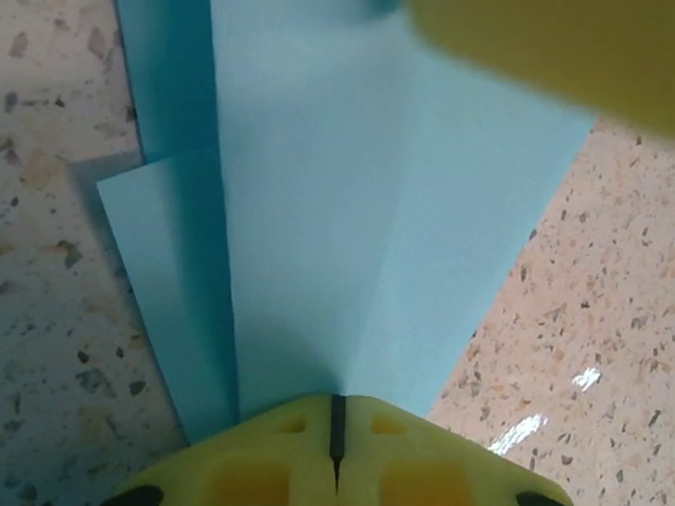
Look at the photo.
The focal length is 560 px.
Seen from the camera, pixel [523, 52] lies at a depth of 2.1 in.
A straight line from pixel [558, 104] to pixel [649, 224] would be 1.8 in long.
Looking at pixel [649, 224] and pixel [179, 223], the one further back is pixel [649, 224].
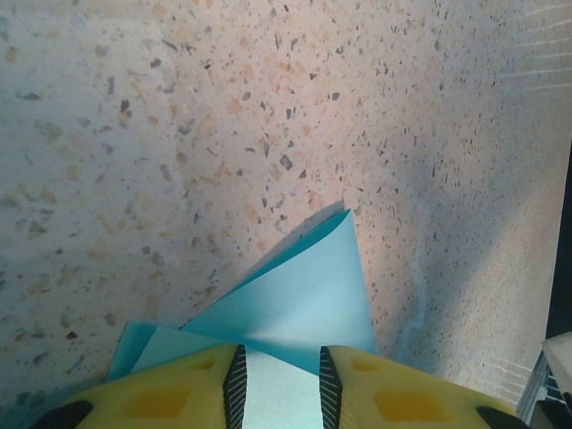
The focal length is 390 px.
Seen from the camera, pixel [551, 111] lies at a depth of 13.8 in.
A straight line from pixel [281, 278] to pixel [368, 122] would be 2.4 in long.
Looking at pixel [368, 122] and pixel [171, 212], the one further back is pixel [368, 122].
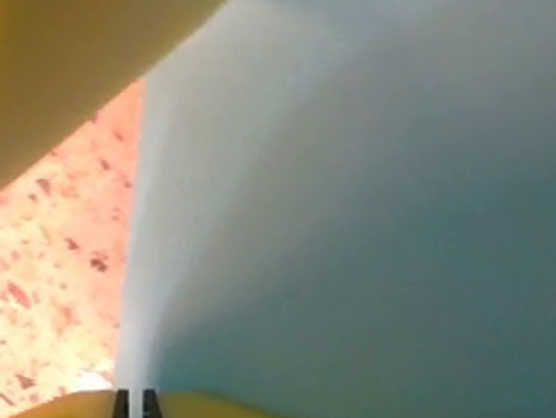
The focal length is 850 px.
Seen from the camera, pixel [404, 360] lies at a depth of 3.3 in.
A straight line from pixel [315, 37] to pixel [550, 414] would be 1.5 in long.
